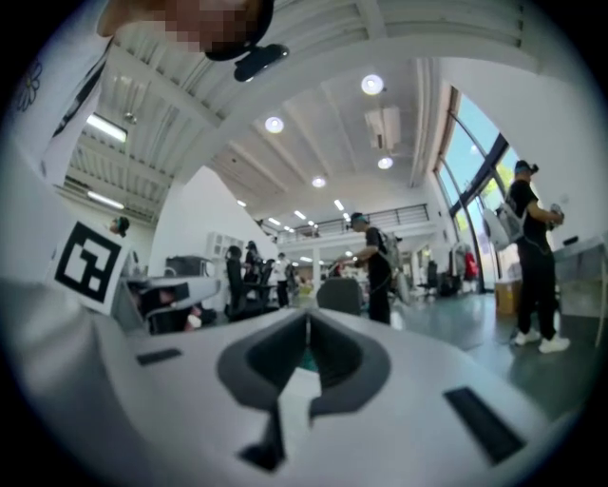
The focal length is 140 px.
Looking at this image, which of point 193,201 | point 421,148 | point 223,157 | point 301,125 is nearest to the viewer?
point 193,201

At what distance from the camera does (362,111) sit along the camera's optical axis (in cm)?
369.4

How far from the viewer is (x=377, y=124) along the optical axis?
3.494 m

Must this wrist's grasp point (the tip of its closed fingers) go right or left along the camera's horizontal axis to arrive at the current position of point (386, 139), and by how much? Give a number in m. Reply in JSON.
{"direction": "right", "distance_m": 2.684}

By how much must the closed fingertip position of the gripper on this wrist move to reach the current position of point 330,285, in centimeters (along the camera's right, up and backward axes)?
(20.2, -38.1, -113.8)

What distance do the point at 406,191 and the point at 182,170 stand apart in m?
7.627

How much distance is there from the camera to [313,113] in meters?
4.116

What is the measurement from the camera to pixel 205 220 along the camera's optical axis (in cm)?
321.7

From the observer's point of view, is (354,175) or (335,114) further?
(354,175)

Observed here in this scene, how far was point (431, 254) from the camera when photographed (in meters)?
4.990

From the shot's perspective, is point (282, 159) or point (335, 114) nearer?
point (335, 114)

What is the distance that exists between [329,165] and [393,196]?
3391 millimetres

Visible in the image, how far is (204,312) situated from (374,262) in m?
2.586

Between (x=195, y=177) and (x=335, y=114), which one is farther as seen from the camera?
(x=335, y=114)

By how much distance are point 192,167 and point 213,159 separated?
5.413 metres

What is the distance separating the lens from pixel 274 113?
4.194 meters

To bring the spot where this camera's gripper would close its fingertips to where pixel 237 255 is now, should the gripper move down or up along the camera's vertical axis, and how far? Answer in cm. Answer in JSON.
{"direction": "down", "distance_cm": 14.1}

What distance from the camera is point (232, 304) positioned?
137.1cm

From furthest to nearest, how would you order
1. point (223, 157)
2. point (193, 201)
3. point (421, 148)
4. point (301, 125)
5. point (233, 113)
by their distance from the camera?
point (223, 157) > point (301, 125) > point (421, 148) > point (193, 201) > point (233, 113)

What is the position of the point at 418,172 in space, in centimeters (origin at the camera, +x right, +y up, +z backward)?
(448.9, 267.8, -465.0)

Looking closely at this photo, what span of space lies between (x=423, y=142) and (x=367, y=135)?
2107 mm

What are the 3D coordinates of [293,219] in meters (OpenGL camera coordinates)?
(-0.940, 1.140, -8.464)

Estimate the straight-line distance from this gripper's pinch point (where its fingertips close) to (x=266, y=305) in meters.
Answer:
1.607

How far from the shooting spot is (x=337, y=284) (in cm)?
123.9

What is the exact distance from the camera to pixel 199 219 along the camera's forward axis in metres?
3.059

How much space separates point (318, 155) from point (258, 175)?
134.87 inches

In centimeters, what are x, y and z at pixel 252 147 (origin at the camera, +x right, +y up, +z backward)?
(-257.7, 411.7, -559.7)
